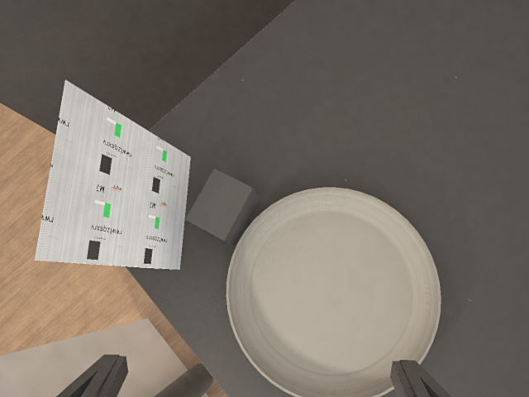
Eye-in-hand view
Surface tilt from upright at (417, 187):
90°
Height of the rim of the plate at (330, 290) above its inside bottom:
18 mm
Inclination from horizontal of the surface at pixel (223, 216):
0°
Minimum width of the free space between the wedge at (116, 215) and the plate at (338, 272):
64 mm
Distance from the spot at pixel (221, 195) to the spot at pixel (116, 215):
102 mm
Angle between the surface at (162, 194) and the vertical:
12°
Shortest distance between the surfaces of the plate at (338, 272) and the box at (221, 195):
7 mm
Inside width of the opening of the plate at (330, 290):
211 mm
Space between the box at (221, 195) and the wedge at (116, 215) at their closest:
19 mm
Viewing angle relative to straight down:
13°
